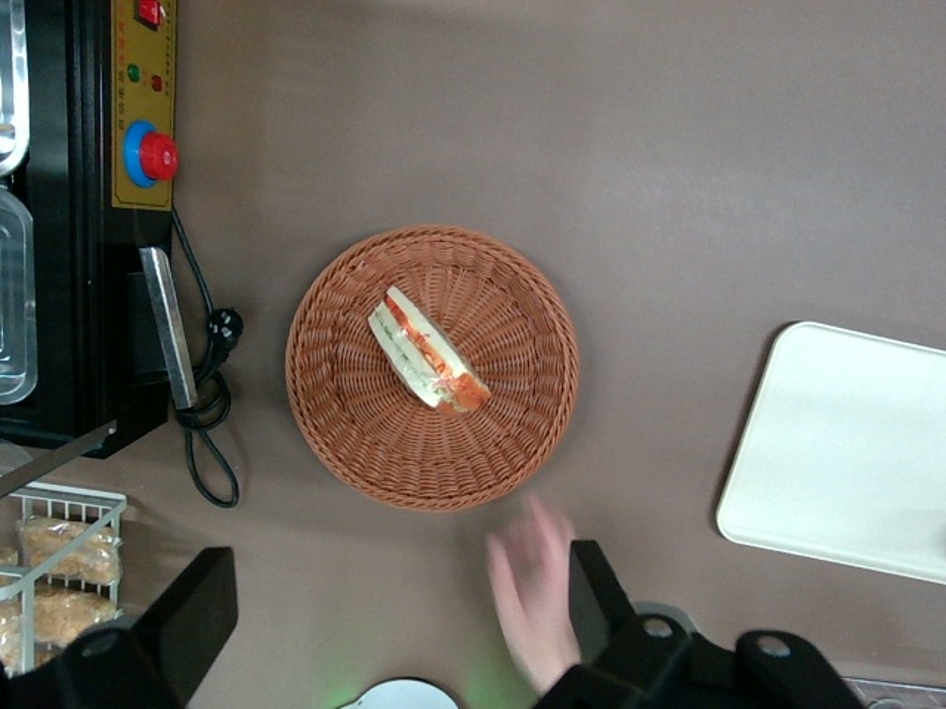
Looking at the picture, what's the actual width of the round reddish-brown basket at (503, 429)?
About 29.4 cm.

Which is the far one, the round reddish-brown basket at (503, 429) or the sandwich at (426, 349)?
The round reddish-brown basket is the more distant one.

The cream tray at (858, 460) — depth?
It's roughly 64.5 cm from the lens.

